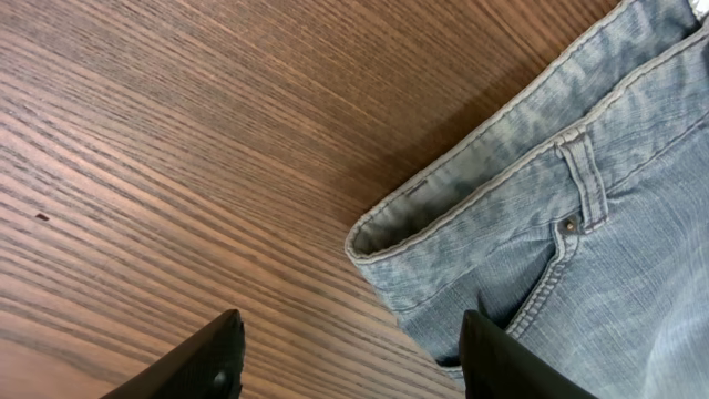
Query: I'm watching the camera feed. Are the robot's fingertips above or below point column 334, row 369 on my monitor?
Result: In the photo, the robot's fingertips are above point column 334, row 369.
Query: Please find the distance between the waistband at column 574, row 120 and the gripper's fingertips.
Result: Estimated at 5.4 in.
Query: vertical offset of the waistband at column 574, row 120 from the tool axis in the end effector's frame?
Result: You'd move 1.3 in up.
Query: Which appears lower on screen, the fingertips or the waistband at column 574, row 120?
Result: In the picture, the fingertips appear lower than the waistband at column 574, row 120.
